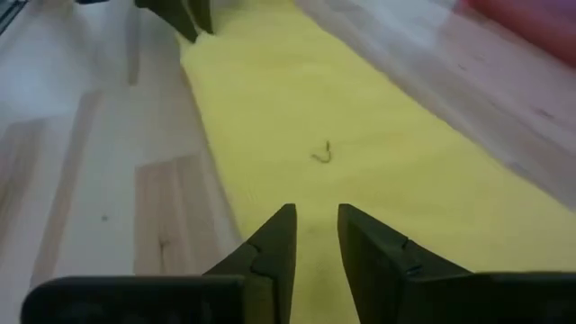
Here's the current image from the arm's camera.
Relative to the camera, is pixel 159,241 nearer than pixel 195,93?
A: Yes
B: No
A: Yes
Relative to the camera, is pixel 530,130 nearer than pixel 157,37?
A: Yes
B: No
A: Yes
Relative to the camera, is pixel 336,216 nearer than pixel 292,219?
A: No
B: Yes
A: No
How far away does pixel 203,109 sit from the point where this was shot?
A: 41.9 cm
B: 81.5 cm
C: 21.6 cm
C: 21.6 cm
